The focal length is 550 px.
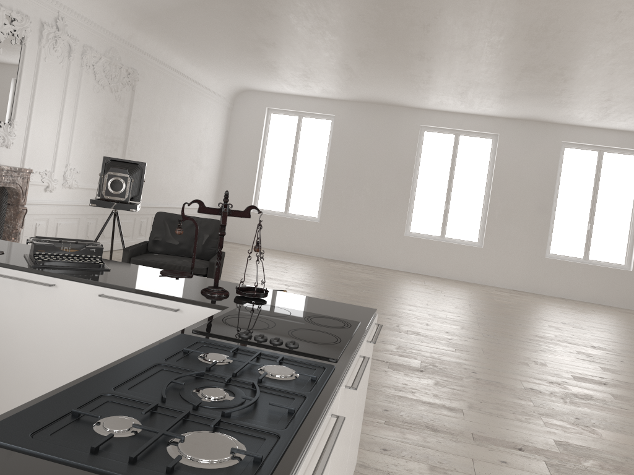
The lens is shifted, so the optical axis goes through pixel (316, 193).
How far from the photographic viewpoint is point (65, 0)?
734 cm

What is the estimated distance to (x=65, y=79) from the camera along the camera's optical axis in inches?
299

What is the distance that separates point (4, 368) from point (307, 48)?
7.38 m

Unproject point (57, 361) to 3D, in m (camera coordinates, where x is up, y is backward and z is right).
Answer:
(-0.75, -2.46, -1.17)

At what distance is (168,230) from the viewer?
6.45 metres

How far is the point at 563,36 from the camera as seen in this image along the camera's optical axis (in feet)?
22.2

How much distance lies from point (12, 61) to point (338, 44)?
452 centimetres

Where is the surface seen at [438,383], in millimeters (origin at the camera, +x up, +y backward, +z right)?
(-1596, -4606, 1019)

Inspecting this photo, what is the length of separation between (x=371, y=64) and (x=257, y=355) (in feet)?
27.4

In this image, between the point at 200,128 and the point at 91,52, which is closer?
the point at 91,52

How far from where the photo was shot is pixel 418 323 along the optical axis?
6.99 metres

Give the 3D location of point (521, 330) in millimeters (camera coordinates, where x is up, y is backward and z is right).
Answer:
(-1883, -7524, 2813)

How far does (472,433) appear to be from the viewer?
3629mm

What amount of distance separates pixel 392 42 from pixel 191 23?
3157 mm

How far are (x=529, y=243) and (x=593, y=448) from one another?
9066 mm

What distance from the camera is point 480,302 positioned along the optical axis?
956cm

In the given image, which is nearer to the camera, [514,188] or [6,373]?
[6,373]

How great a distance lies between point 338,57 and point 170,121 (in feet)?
12.0

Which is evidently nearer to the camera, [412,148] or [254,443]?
[254,443]

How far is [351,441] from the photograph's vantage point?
7.43 feet

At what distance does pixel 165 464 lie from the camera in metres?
0.97

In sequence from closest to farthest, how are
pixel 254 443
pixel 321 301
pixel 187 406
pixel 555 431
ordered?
pixel 254 443
pixel 187 406
pixel 321 301
pixel 555 431

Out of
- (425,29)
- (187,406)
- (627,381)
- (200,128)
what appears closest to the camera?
(187,406)
